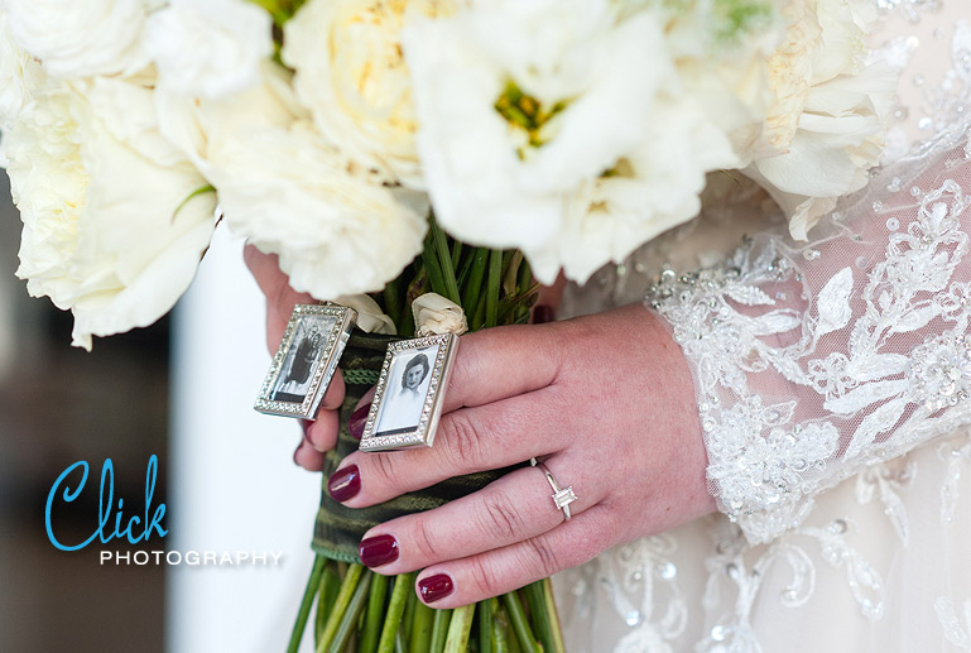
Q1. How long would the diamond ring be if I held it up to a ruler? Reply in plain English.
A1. Measured end to end, the diamond ring is approximately 25 millimetres.

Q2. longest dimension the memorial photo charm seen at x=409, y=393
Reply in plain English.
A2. A ruler laid along the memorial photo charm seen at x=409, y=393 would read about 43 millimetres.

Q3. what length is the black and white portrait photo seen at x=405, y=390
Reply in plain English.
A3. The maximum extent of the black and white portrait photo seen at x=405, y=390 is roughly 32 millimetres.

